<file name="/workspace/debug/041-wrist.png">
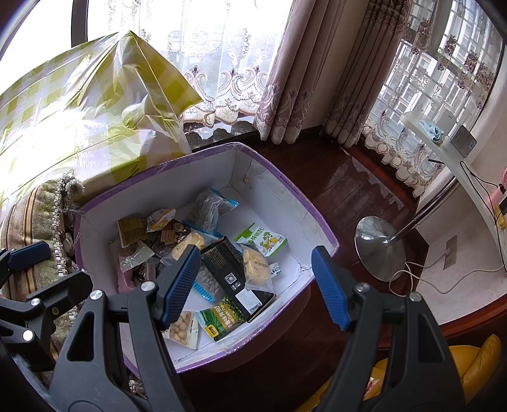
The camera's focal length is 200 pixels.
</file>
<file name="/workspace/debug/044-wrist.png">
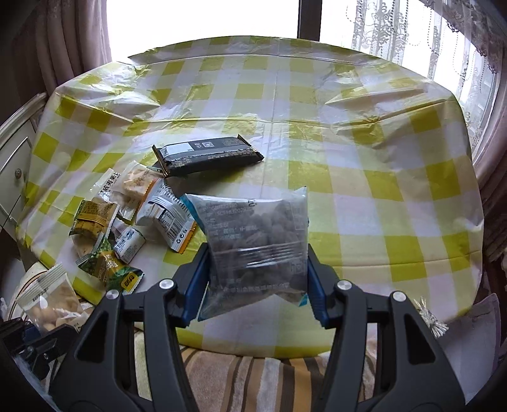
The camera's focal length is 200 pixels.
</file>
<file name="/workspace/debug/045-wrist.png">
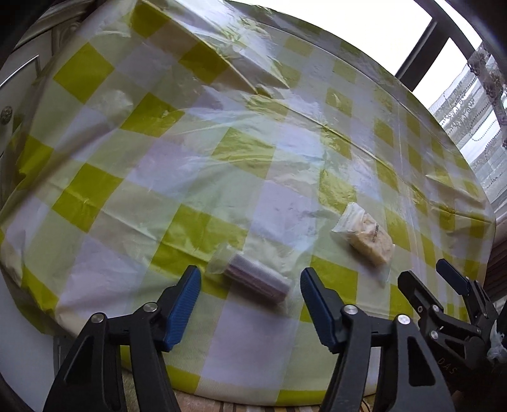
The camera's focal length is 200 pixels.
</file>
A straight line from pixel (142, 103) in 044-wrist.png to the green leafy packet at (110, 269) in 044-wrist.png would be 393 mm long.
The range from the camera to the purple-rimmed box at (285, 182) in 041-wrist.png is 303 mm.
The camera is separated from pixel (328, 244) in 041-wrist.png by 258 mm.
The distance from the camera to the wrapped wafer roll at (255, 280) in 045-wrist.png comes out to 122 mm.
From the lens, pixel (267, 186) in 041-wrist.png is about 335 mm away.
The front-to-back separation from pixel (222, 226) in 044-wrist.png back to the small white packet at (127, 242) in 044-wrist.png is 62 mm.
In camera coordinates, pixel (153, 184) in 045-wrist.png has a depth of 144 mm.
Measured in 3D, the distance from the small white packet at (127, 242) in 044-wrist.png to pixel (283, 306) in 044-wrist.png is 157 mm.
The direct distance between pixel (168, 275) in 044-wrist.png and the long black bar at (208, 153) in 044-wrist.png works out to 142 mm.
